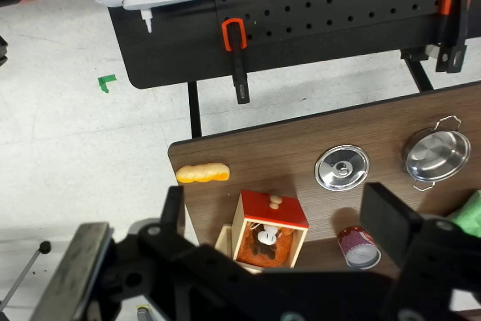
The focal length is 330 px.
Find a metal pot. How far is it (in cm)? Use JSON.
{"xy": [438, 148], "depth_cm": 55.9}
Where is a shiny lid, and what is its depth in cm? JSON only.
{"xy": [342, 165], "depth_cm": 60.4}
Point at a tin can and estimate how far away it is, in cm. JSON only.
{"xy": [360, 251], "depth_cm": 61.8}
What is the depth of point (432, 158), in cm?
56.6
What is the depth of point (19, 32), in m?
1.21
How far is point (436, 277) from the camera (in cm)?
8.3
